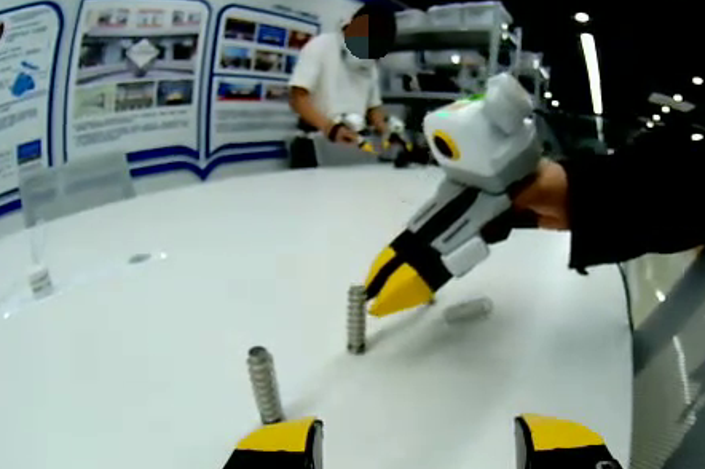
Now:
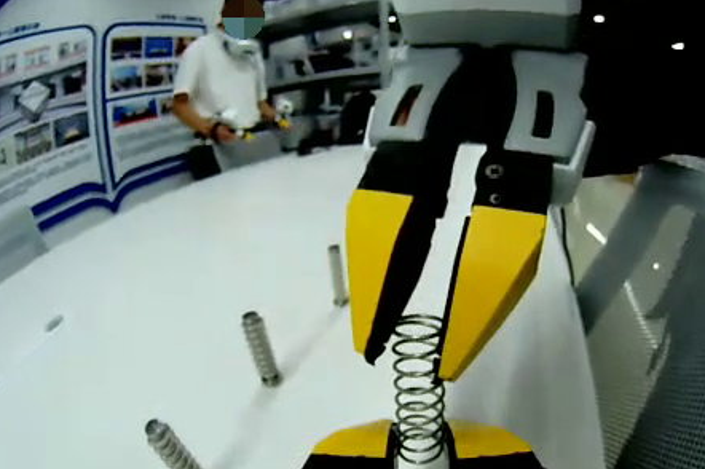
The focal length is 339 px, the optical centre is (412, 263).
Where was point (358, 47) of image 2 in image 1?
[465, 72]
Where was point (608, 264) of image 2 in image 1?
[664, 315]
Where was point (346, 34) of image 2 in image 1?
[455, 58]
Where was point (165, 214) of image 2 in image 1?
[261, 192]
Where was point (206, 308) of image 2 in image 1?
[300, 279]
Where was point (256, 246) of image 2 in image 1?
[351, 238]
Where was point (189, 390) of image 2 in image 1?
[275, 341]
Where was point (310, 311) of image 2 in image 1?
hidden
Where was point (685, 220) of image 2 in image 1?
out of view
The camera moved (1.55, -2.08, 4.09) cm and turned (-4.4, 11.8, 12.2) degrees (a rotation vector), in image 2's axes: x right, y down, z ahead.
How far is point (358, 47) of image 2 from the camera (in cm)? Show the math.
Same point in image 1: (465, 72)
Lens distortion: too large to triangulate
Depth by eye ≈ 208.2 cm
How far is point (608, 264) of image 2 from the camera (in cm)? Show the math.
Same point in image 1: (664, 315)
Lens distortion: too large to triangulate
Depth by eye ≈ 29.8 cm
